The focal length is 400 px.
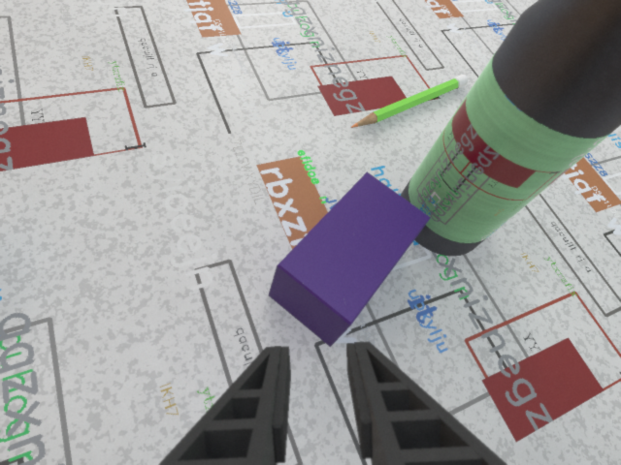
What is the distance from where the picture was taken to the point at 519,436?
0.173 metres

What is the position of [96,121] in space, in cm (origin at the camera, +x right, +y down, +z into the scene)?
(-11.2, -5.8, 21.1)

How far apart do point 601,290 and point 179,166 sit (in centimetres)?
23.6

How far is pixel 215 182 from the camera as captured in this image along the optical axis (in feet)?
0.677

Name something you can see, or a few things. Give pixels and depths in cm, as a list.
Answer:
- bottle [522, 122]: 13.8 cm
- block [345, 258]: 16.0 cm
- pencil [412, 101]: 25.7 cm

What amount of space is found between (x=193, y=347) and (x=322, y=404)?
57 mm

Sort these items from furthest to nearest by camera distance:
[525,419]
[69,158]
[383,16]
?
[383,16] → [69,158] → [525,419]

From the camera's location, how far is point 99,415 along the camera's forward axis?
0.147 meters

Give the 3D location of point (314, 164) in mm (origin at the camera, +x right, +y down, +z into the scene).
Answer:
(2, -38, 225)

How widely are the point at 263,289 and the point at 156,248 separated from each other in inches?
2.04

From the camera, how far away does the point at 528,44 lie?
128 millimetres

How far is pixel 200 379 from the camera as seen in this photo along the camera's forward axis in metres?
0.159

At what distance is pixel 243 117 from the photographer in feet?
0.760

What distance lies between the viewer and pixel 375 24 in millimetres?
304

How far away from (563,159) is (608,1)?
0.167ft

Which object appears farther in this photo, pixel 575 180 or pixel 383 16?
pixel 383 16

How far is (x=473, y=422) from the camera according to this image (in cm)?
17.2

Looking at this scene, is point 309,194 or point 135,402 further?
point 309,194
